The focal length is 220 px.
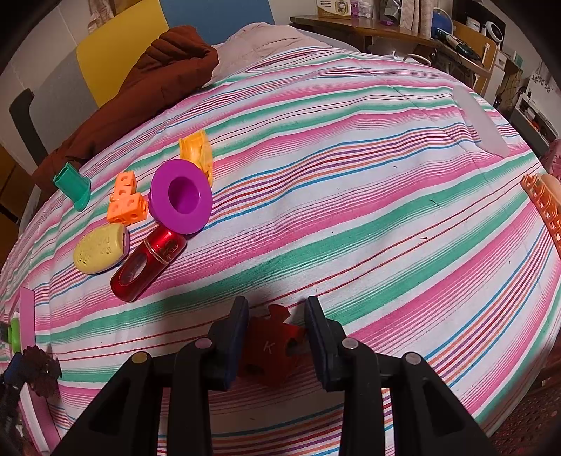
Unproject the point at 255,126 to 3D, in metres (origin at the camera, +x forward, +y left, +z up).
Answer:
(0.208, 0.023, 0.128)

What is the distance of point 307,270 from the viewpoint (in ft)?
0.446

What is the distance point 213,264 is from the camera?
14.8 centimetres

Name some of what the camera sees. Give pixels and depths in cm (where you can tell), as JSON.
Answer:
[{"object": "purple ring", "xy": [180, 196]}, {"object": "orange basket", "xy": [543, 207]}, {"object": "red bottle", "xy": [147, 263], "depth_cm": 13.3}]

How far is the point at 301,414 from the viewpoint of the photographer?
0.096 m

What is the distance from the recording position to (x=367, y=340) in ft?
0.362

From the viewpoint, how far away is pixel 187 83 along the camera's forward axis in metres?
0.233

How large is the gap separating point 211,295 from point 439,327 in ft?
0.513

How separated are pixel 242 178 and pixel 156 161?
12.4 centimetres

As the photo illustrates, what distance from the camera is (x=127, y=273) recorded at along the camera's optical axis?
5.11 inches

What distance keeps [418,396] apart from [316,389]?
72 millimetres

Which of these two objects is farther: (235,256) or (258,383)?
(235,256)

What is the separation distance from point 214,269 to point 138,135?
0.879ft

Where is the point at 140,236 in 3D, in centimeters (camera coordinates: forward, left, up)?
(17.0, 12.5, 0.7)

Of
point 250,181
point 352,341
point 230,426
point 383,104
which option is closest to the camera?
point 352,341

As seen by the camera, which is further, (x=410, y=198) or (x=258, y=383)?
(x=410, y=198)

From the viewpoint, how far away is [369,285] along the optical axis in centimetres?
12.5

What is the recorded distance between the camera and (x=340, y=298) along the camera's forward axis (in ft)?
0.408
